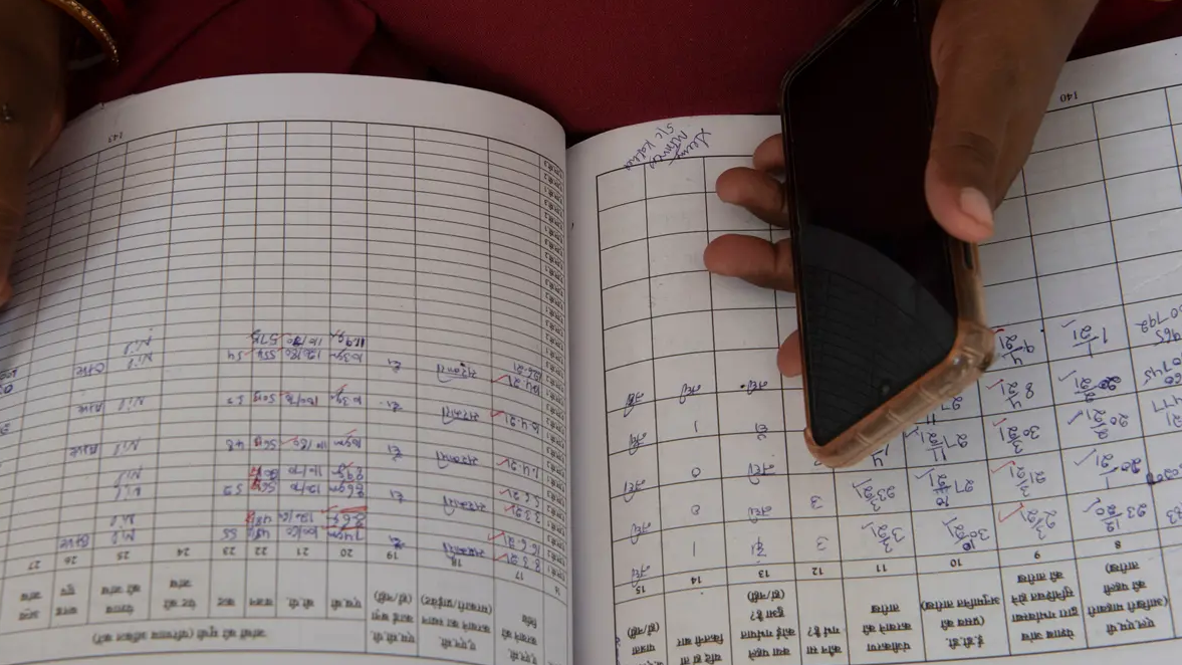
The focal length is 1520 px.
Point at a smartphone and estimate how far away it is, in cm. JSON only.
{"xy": [876, 231], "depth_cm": 45.2}
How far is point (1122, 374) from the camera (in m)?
0.471
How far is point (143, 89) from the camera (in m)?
0.550
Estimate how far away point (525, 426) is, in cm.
49.5
